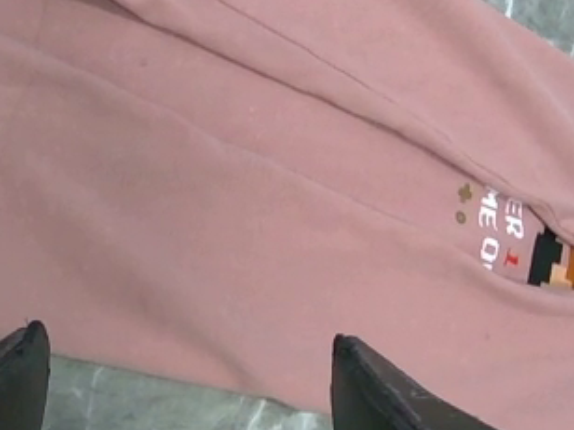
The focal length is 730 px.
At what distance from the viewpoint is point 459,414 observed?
0.10m

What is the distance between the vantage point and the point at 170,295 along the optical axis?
0.32 m

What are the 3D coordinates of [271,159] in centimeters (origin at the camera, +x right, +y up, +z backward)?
(-0.8, 2.6, -34.9)

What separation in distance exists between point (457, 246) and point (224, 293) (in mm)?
147

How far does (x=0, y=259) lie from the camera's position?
0.28 meters

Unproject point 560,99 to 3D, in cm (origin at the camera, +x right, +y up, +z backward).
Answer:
(16.4, 6.9, -46.1)

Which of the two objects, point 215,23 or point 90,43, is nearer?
point 90,43

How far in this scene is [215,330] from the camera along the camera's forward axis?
325 mm

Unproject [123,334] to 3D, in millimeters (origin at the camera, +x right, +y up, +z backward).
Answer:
(-69, -50, -302)

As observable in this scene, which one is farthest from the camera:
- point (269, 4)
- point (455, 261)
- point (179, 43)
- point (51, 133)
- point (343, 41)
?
point (455, 261)

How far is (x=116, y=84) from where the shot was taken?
0.31 m

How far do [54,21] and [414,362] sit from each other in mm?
243

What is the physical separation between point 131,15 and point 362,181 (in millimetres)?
141

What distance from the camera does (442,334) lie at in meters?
0.40

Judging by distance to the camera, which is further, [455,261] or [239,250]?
[455,261]

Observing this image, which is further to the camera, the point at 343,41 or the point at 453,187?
the point at 453,187

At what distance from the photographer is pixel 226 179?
1.096 feet

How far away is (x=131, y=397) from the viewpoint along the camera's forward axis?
0.30m

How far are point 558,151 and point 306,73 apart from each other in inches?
7.17

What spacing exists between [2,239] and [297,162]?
0.14 m

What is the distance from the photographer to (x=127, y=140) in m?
0.31

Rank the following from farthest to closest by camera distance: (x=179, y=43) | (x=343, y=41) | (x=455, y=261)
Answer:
(x=455, y=261) > (x=343, y=41) > (x=179, y=43)

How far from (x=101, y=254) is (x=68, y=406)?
6.5cm
